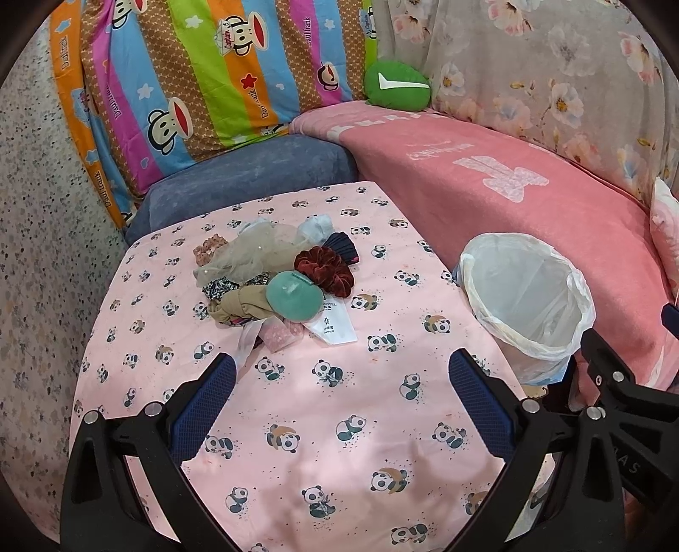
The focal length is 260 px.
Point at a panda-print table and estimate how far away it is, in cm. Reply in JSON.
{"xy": [322, 424], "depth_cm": 24.1}
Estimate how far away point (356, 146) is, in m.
0.80
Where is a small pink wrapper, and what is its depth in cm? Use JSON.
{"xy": [279, 335], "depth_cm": 30.7}
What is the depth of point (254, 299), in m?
0.32
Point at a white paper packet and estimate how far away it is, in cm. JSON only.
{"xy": [333, 327], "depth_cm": 31.6}
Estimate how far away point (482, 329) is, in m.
0.30
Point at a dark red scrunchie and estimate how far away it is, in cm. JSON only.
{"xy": [324, 269], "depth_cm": 33.0}
